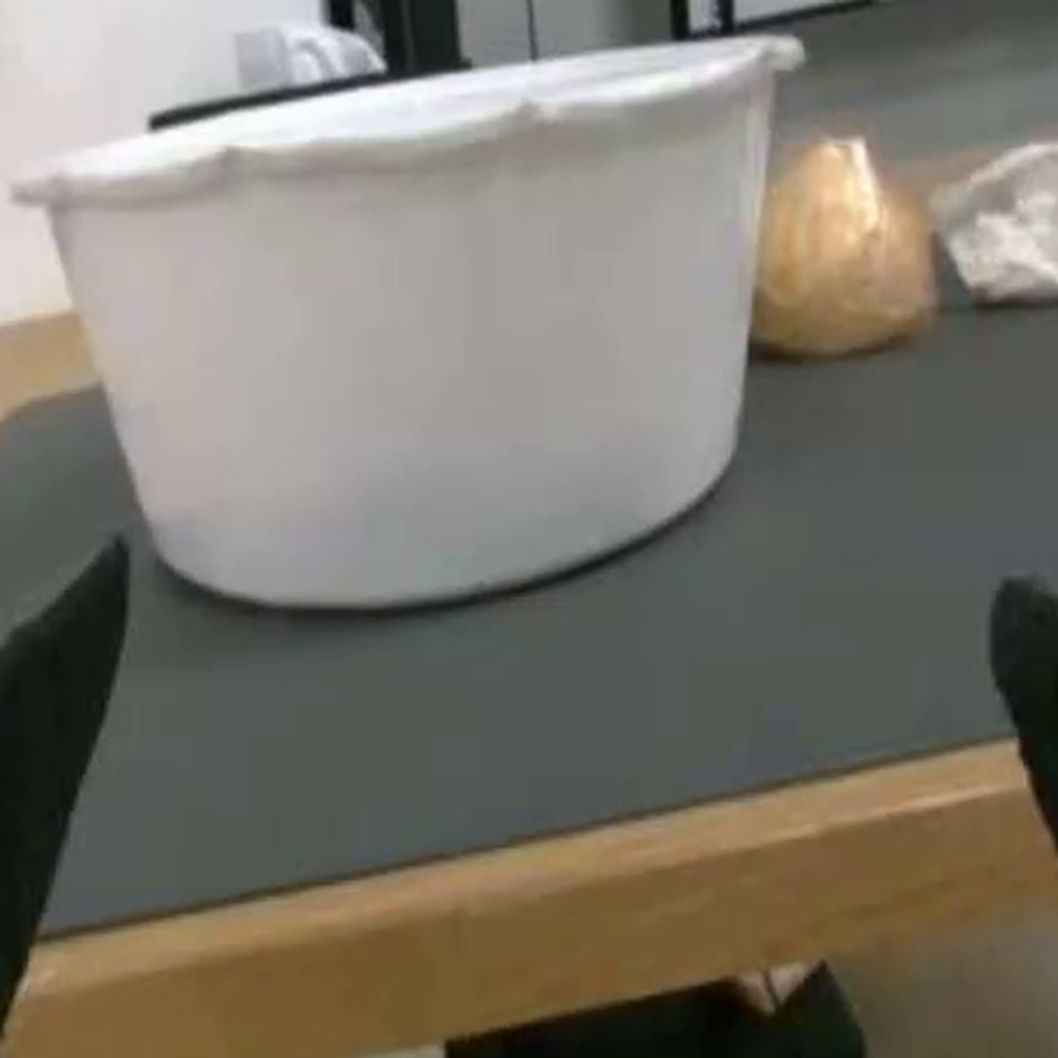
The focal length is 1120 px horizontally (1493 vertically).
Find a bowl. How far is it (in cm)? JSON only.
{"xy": [427, 344], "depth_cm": 25.6}
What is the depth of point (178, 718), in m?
0.263
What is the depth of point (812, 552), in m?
0.287
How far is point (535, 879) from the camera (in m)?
0.202
